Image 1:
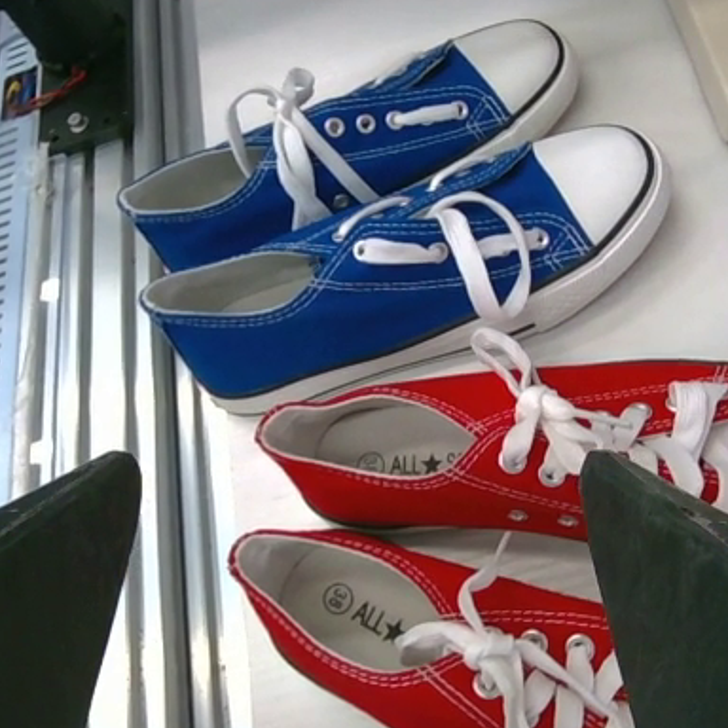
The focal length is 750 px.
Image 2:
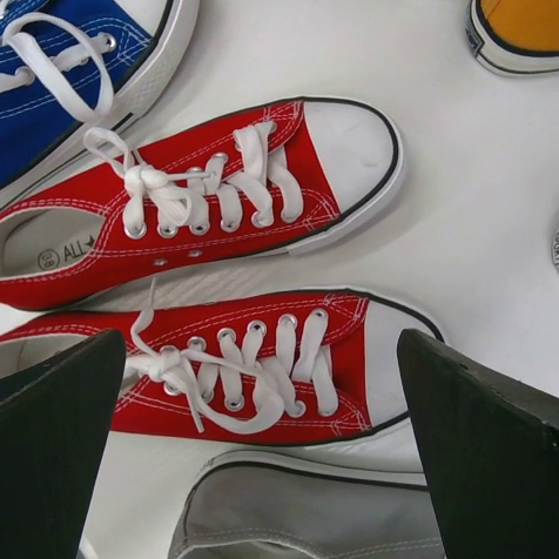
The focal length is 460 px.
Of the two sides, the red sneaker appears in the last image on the left.
